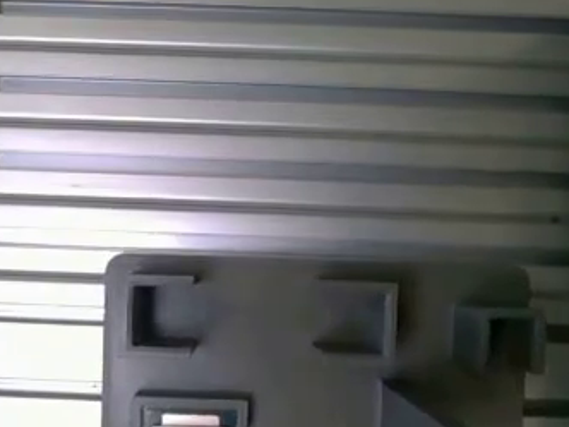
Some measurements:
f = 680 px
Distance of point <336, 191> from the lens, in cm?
It's roughly 35.9cm from the lens.
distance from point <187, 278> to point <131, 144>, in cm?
Straight line: 8.6cm.
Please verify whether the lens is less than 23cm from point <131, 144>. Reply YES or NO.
NO.
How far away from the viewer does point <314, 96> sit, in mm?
About 361mm.
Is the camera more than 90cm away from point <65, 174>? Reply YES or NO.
NO.
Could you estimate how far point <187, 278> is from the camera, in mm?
Somewhere near 308mm.
